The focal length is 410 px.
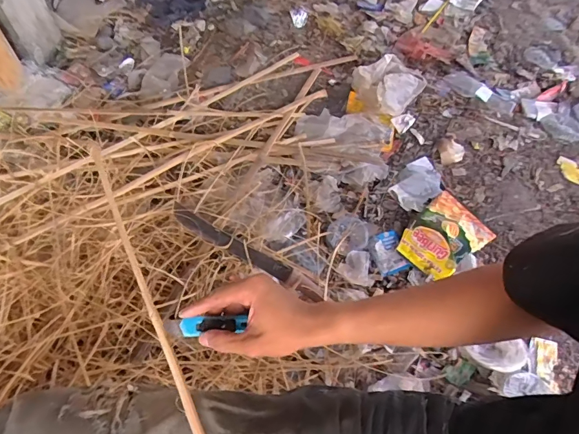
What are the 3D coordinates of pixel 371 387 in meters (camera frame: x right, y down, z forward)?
(0.150, 0.311, 0.744)

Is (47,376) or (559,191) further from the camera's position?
(559,191)

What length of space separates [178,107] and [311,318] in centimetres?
80.4

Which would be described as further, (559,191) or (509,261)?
(559,191)

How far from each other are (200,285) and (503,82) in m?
0.962

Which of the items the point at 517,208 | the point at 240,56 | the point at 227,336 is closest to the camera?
the point at 227,336

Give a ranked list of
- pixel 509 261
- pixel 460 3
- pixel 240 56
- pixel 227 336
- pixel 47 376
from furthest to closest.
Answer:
pixel 460 3 → pixel 240 56 → pixel 47 376 → pixel 227 336 → pixel 509 261

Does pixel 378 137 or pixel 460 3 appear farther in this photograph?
pixel 460 3

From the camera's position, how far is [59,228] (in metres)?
0.858

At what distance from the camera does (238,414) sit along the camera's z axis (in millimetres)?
443

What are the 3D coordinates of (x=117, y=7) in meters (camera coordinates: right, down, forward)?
(-0.551, -0.674, 1.312)

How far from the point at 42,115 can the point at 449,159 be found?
1.018 meters

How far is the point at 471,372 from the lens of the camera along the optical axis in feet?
2.468

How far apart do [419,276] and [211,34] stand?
92.7 centimetres

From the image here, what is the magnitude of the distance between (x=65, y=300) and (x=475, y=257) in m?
0.813

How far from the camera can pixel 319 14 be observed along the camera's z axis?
123.6 centimetres

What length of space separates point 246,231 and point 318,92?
43.5cm

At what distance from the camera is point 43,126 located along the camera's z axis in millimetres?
1028

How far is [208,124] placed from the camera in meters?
1.029

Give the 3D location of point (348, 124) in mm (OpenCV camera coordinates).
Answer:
(148, -231, 1021)

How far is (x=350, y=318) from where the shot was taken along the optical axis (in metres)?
0.439

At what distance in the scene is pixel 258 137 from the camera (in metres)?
1.031

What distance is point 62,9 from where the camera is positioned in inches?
52.78
